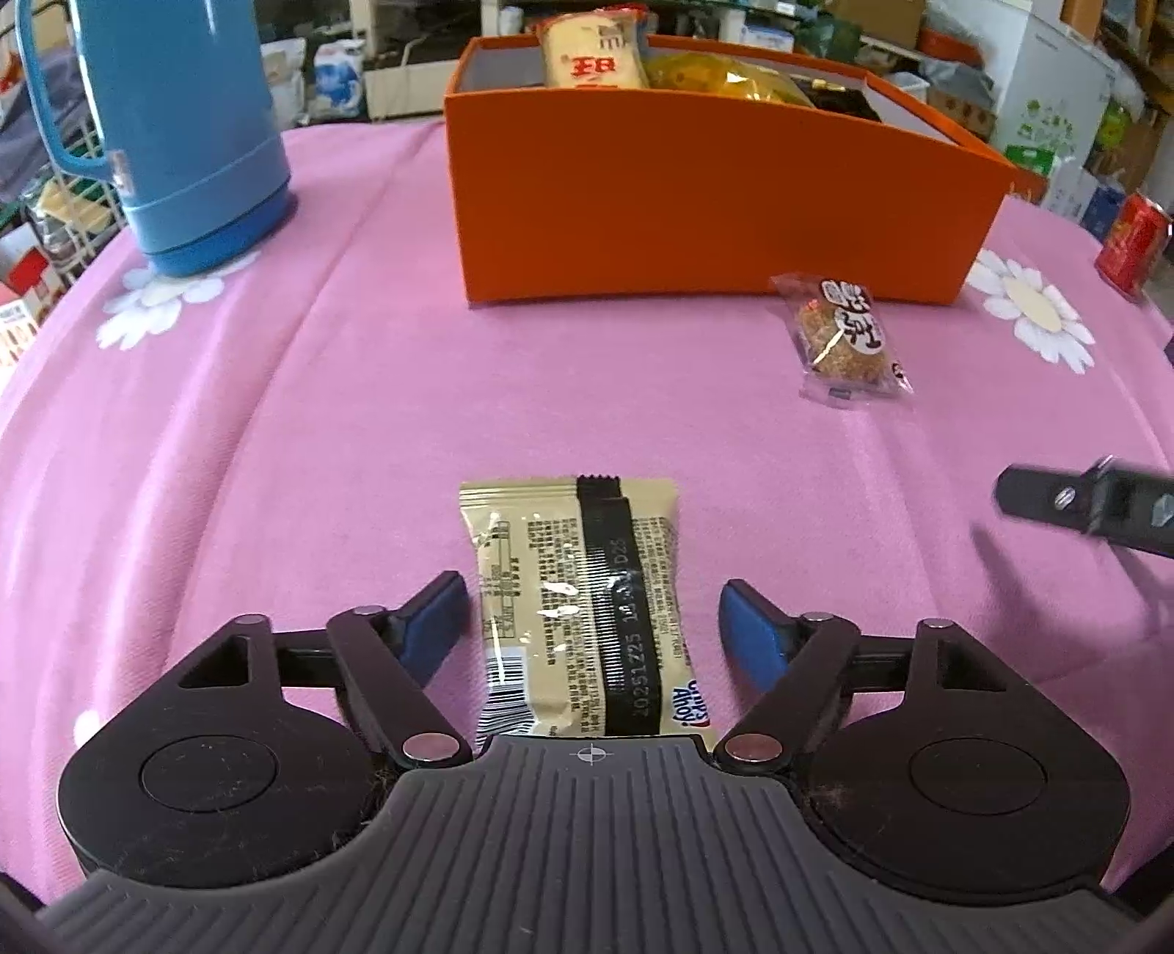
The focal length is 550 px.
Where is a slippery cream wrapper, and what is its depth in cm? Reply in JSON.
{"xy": [577, 561], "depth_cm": 15.1}
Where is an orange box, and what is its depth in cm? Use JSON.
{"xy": [577, 190], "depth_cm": 20.4}
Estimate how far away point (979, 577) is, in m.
0.17
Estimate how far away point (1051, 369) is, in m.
0.25
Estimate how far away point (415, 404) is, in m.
0.21
